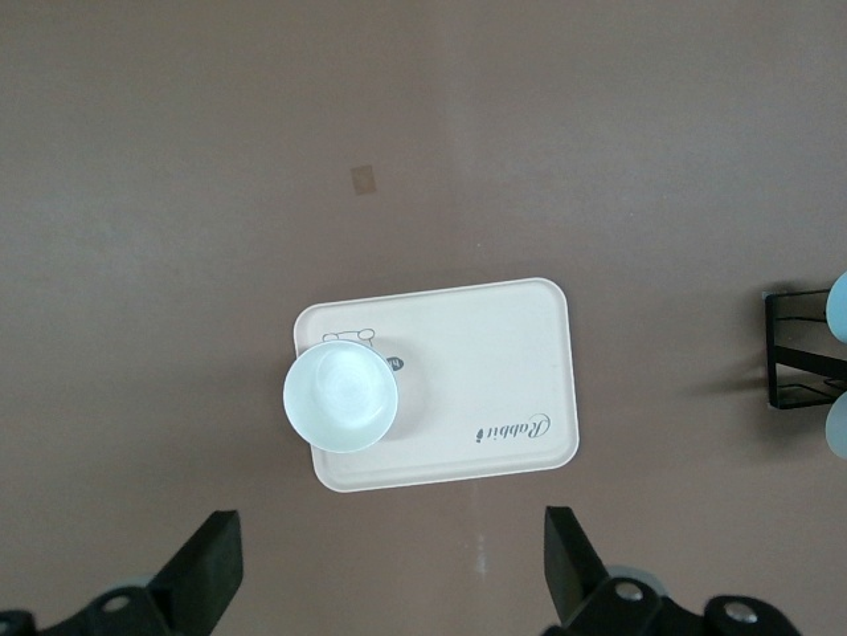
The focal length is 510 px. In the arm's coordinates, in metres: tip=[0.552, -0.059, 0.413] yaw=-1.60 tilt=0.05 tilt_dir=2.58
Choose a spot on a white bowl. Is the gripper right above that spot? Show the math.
White bowl: pixel (339, 391)
Where the gripper would land: (428, 330)
Offset right in the image ≈ -0.100 m
Offset up in the image ≈ -0.065 m
Image right, in the arm's axes = (cos(yaw), sin(yaw)) = (cos(-1.60), sin(-1.60)) = (-0.029, -1.000)
Image up, in the arm's axes = (-sin(yaw), cos(yaw)) = (1.000, -0.029)
Move = offset right × image right + offset up × image up = -0.100 × (-0.029, -1.000) + (-0.065) × (1.000, -0.029) = (-0.062, 0.102) m
Target = tip + move = (0.552, -0.059) + (-0.062, 0.102) = (0.490, 0.043) m
Distance to move = √((-0.062)² + 0.102²) = 0.119 m
Lined up (within 0.02 m)? 0.119 ≥ 0.02, so no
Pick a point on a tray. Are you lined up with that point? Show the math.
Tray: pixel (478, 354)
Where the gripper would land: (428, 330)
Offset right in the image ≈ 0.056 m
Offset up in the image ≈ -0.028 m
Image right, in the arm's axes = (cos(yaw), sin(yaw)) = (cos(-1.60), sin(-1.60)) = (-0.029, -1.000)
Image up, in the arm's axes = (-sin(yaw), cos(yaw)) = (1.000, -0.029)
Move = offset right × image right + offset up × image up = 0.056 × (-0.029, -1.000) + (-0.028) × (1.000, -0.029) = (-0.030, -0.055) m
Target = tip + move = (0.552, -0.059) + (-0.030, -0.055) = (0.522, -0.114) m
Distance to move = √((-0.030)² + (-0.055)²) = 0.063 m
Lined up (within 0.02 m)? 0.063 ≥ 0.02, so no
